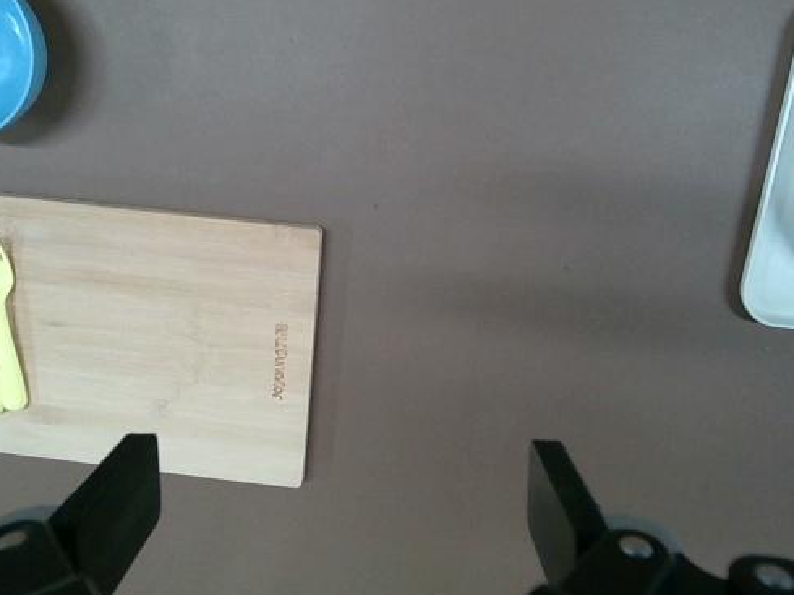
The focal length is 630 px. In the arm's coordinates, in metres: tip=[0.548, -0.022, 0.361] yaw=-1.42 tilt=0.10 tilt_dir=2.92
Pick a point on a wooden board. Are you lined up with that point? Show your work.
Wooden board: pixel (164, 323)
Spot straight below the gripper: (387, 234)
Gap right in the image ~ -0.191 m
Gap up in the image ~ -0.071 m
Image right, in the arm's axes = (cos(yaw), sin(yaw)) = (cos(-1.42), sin(-1.42)) = (0.150, -0.989)
Image up, in the arm's axes = (-sin(yaw), cos(yaw)) = (0.989, 0.150)
Move = gap right * image right + gap up * image up = -0.191 * (0.150, -0.989) + (-0.071) * (0.989, 0.150) = (-0.099, 0.178) m
Target = tip + move = (0.548, -0.022) + (-0.099, 0.178) = (0.449, 0.156) m
Length of the move = sqrt((-0.099)**2 + 0.178**2) = 0.204 m
Lined up (within 0.02 m)? 0.204 >= 0.02, so no
